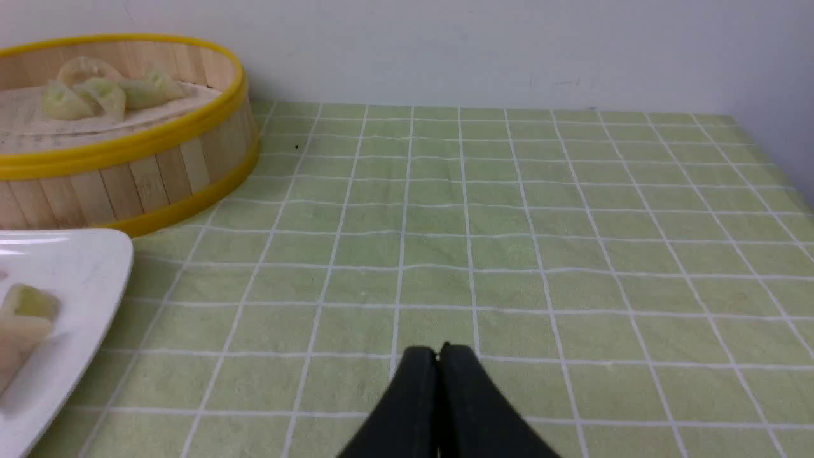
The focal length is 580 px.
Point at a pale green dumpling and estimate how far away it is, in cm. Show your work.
Location: (66, 107)
Edge pixels: (57, 119), (74, 93)
Apparent span = √((74 − 57)² + (119 − 93)²) = 31 px
Real span ≈ 2.8 cm
Depth = focal length × real span ÷ apparent span = 580 × 2.8 ÷ 31 = 52.4 cm
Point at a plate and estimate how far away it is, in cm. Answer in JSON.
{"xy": [74, 263], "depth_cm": 36.7}
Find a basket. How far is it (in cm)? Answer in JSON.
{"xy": [128, 183], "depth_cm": 39.1}
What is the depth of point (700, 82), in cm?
57.7
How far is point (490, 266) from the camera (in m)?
0.387
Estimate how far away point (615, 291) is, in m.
0.369
